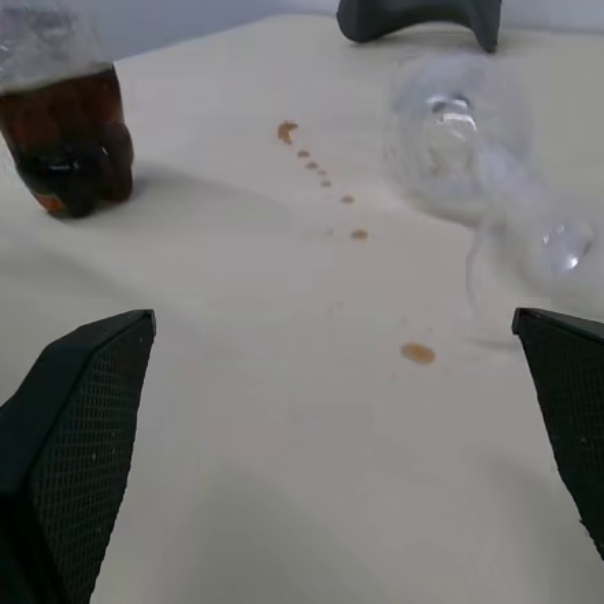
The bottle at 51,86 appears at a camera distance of 0.263 m.
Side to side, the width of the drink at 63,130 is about 0.061 m.
